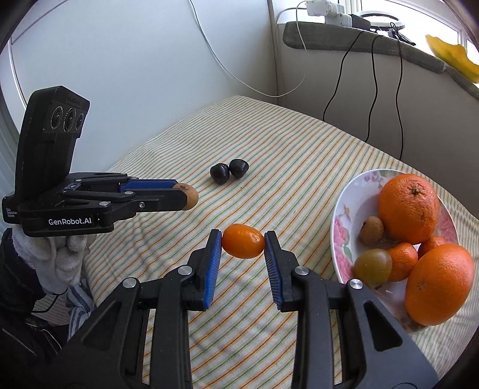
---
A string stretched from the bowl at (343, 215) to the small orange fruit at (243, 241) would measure 10.0 cm.
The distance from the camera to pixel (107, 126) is 28.3 cm.
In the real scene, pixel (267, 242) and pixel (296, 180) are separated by 13.4 cm, point to point.
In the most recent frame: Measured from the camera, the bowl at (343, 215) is 14.9 cm away.
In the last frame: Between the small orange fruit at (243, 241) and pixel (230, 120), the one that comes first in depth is the small orange fruit at (243, 241).
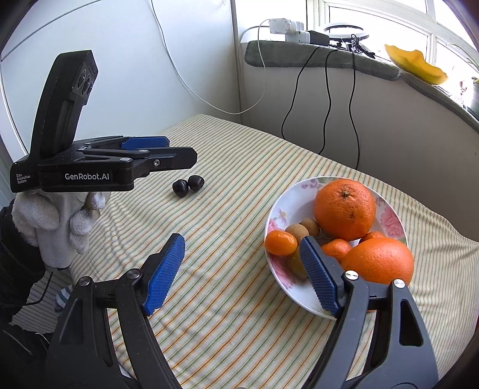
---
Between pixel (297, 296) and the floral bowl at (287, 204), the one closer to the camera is pixel (297, 296).
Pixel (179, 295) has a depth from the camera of 16.6 cm.
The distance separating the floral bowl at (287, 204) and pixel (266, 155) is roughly 13.4 cm.
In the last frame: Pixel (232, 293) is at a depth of 16.7 cm.
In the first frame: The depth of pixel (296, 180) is 22.1 cm.
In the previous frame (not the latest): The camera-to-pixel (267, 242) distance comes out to 10.7 cm.
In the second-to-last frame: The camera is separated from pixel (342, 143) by 25.4 cm.
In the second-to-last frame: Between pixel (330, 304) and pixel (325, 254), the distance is 10.3 cm.
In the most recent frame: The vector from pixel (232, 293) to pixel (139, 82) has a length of 44.2 cm.
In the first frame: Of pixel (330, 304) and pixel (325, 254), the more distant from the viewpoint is pixel (325, 254).
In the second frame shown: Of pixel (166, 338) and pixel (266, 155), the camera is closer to pixel (166, 338).
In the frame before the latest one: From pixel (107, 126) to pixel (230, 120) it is 25.4 cm.
